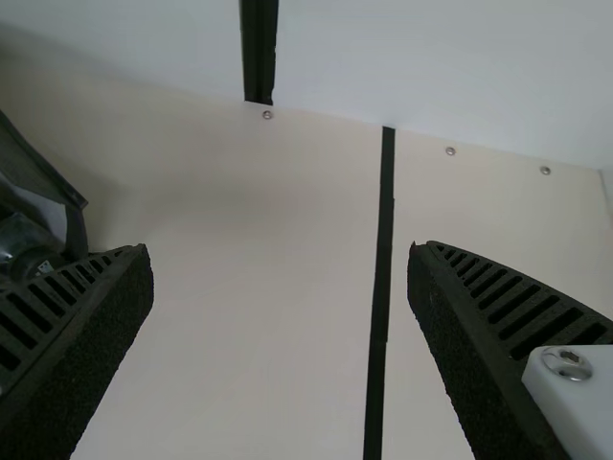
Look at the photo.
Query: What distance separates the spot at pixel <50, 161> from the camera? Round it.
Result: 44 cm
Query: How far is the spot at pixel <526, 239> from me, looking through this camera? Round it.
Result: 47 cm
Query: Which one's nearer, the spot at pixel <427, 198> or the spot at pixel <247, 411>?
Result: The spot at pixel <247, 411>
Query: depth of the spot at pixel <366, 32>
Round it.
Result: 40 cm
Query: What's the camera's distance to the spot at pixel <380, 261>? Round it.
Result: 44 cm
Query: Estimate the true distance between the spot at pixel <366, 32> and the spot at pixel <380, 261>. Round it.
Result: 25 cm
